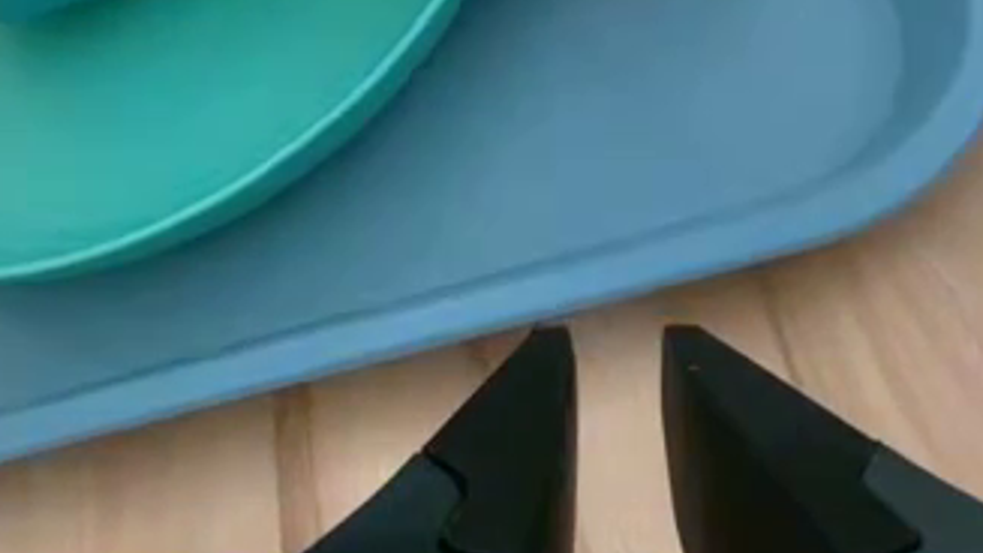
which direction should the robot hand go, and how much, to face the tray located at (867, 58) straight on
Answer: right by 76 millimetres, up by 4 millimetres
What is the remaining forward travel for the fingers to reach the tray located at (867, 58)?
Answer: 139 millimetres
